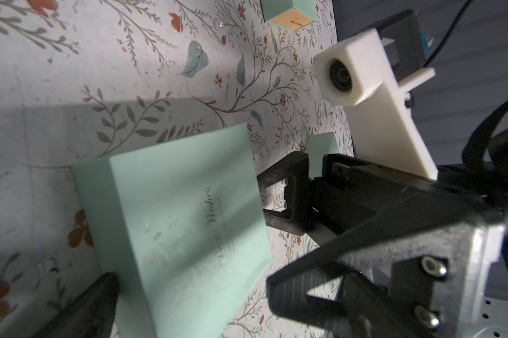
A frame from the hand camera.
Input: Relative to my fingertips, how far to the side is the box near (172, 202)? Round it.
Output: left 1 inch
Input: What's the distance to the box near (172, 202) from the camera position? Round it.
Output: 4 inches
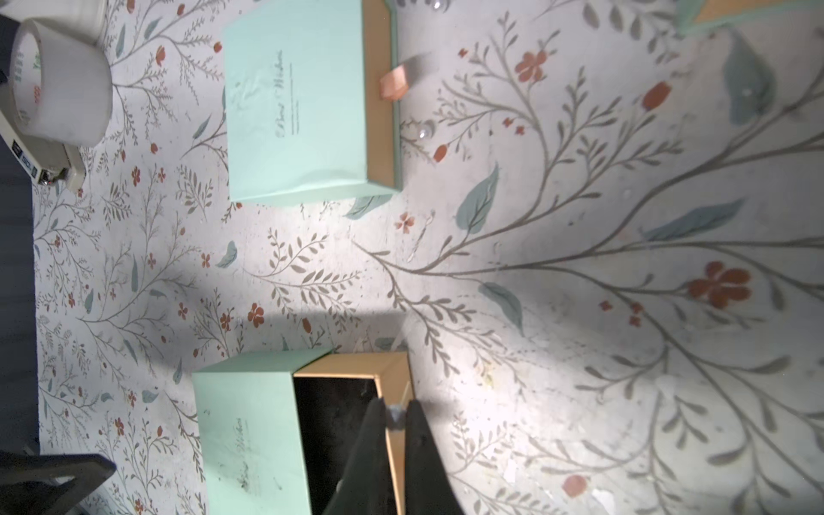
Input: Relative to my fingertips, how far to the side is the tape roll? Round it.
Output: left 12 inches
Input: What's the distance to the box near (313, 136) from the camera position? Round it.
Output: 5 inches
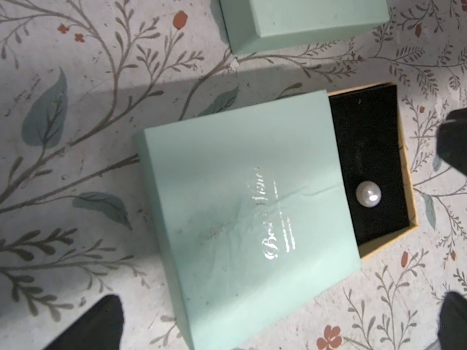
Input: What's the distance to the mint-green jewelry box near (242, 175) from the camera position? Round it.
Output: 6 inches
